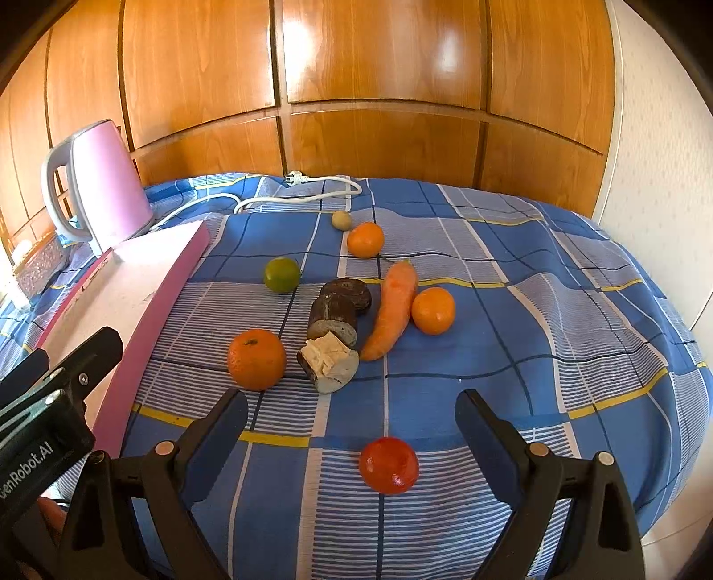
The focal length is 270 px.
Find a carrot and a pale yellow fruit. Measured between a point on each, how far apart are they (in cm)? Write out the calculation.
Carrot: pixel (399, 284), depth ≈ 21.4 cm
Pale yellow fruit: pixel (340, 218), depth ≈ 33.1 cm
Gap in the image plane ≈ 10.9 cm
Depth gap = 33.1 - 21.4 = 11.7 cm
Straight-line distance = √(gap in the image plane² + depth gap²) = √(10.9² + 11.7²) = 16.0 cm
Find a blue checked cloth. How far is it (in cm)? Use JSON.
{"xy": [578, 351], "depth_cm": 17.8}
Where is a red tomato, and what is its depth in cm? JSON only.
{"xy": [387, 461], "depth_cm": 11.4}
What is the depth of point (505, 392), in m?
0.15
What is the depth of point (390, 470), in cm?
11.1
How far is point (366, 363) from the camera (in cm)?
18.3
